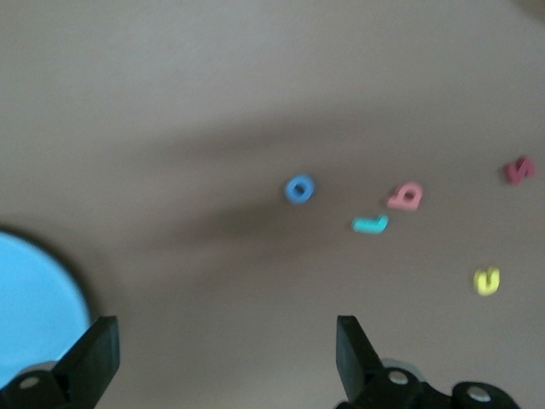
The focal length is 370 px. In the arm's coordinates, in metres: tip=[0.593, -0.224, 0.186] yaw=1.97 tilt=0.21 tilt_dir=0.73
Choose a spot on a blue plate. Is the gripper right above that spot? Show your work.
Blue plate: pixel (14, 308)
Where the gripper would land: (226, 191)
Offset right in the image ≈ -0.209 m
Offset up in the image ≈ -0.106 m
Image right, in the arm's axes = (cos(yaw), sin(yaw)) = (cos(1.97), sin(1.97)) = (-0.389, 0.921)
Image up, in the arm's axes = (-sin(yaw), cos(yaw)) = (-0.921, -0.389)
Move = offset right × image right + offset up × image up = -0.209 × (-0.389, 0.921) + (-0.106) × (-0.921, -0.389) = (0.179, -0.151) m
Goal = tip + move = (0.593, -0.224) + (0.179, -0.151) = (0.772, -0.375) m
Length of the move = √(0.179² + (-0.151)²) = 0.234 m
Lined up (within 0.02 m)? 0.234 ≥ 0.02, so no
